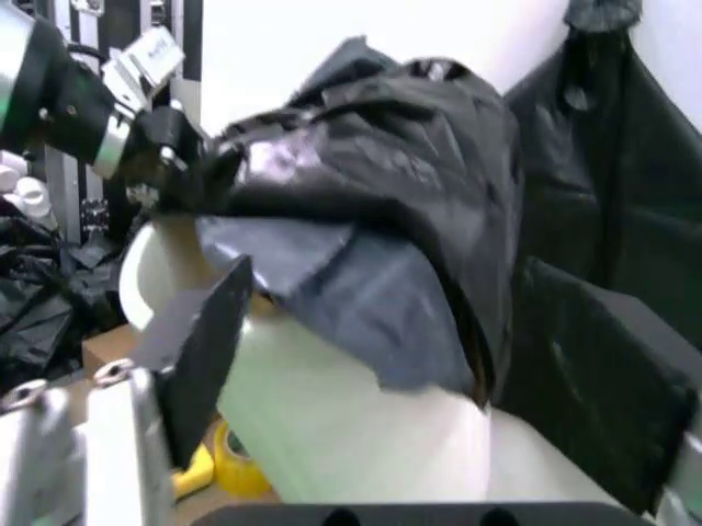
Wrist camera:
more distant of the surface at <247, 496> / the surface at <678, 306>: The surface at <247, 496>
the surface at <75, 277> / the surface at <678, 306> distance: 1.036 m
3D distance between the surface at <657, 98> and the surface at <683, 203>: 0.080 m
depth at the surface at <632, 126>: 0.352 m
